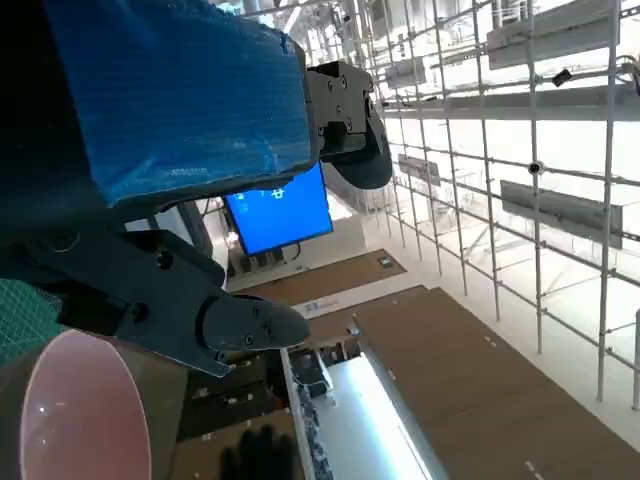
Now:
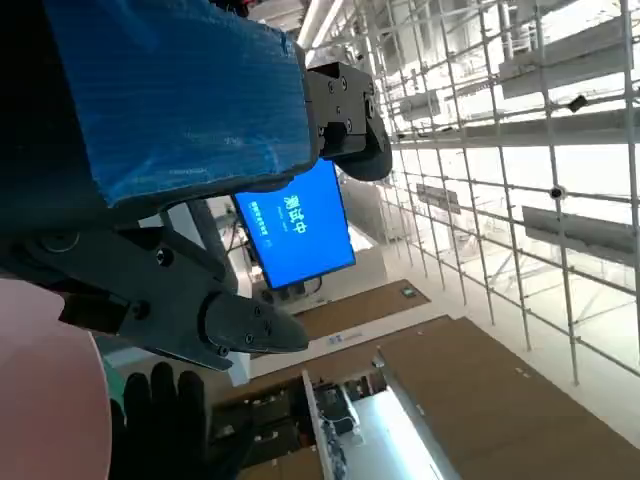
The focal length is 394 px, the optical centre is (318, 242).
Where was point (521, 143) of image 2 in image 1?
[504, 116]
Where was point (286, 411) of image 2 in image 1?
[262, 375]
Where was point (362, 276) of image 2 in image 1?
[341, 245]
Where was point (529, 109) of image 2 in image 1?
[514, 82]
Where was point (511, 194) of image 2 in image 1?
[491, 167]
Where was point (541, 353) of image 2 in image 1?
[509, 323]
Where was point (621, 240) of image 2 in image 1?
[592, 216]
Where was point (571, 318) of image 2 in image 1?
[539, 291]
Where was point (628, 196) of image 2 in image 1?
[602, 173]
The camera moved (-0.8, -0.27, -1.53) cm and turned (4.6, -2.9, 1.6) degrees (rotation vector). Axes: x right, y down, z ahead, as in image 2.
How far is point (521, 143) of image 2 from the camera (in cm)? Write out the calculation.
Same point in image 1: (504, 116)
Lens distortion: small
Corrected for the turn = (504, 116) rotated by (-4.6, 2.9, -1.6) degrees = (521, 142)
Parallax in y = 142 − 143 = -1 px, too small to triangulate
Estimated depth ≈ 303.3 cm
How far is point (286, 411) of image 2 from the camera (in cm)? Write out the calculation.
Same point in image 1: (262, 375)
Lens distortion: small
Corrected for the turn = (262, 375) rotated by (-4.6, 2.9, -1.6) degrees = (285, 412)
Parallax in x = 285 − 286 = -1 px, too small to triangulate
Estimated depth ≈ 276.3 cm
